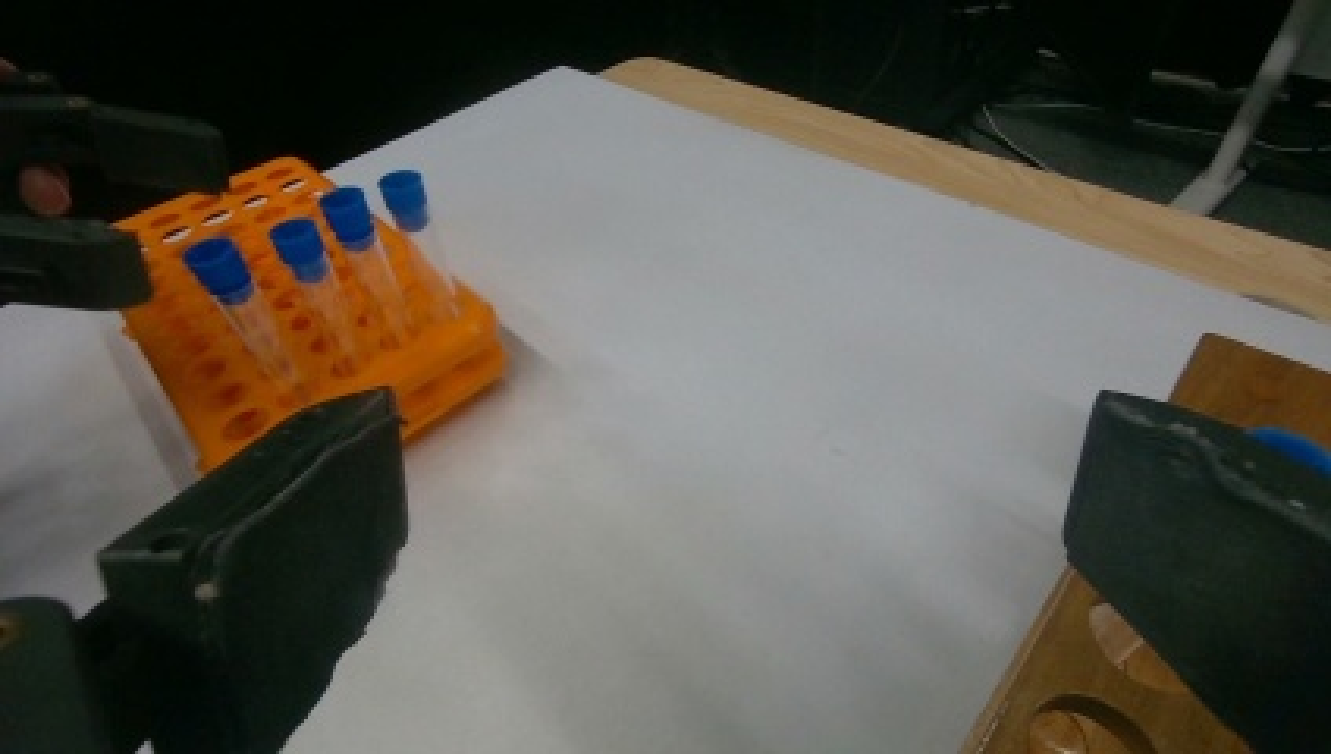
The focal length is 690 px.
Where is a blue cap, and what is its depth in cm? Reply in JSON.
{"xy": [296, 240], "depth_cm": 23.4}
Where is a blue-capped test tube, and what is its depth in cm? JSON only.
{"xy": [343, 205], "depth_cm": 24.8}
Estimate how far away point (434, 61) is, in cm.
103.3
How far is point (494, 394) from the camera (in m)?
0.330
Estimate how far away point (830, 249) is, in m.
0.384
